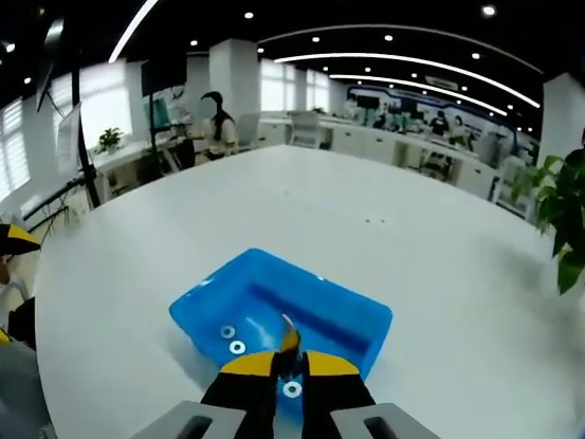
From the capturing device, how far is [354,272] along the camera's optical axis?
0.295 metres

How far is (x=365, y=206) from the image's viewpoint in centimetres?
48.5

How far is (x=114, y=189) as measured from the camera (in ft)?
8.270

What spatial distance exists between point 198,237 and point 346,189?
38.2cm

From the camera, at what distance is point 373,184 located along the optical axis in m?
0.624

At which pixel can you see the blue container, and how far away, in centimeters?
(264,306), 23.8 centimeters

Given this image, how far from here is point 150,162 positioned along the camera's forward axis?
6.759 feet

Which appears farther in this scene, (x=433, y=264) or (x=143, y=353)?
(x=433, y=264)

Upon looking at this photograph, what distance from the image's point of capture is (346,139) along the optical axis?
2491 millimetres

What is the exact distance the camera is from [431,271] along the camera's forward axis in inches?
11.61

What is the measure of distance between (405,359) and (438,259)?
8.29 inches

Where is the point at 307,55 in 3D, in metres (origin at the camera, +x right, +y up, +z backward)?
(0.352, 3.798, -4.138)

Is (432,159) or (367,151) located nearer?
(367,151)

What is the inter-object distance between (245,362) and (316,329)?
0.148m

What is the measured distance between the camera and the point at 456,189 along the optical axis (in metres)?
0.690

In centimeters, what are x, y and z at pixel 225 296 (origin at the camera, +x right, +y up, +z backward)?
(-7.3, -8.4, -22.8)

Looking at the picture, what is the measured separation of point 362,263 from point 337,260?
3.7cm
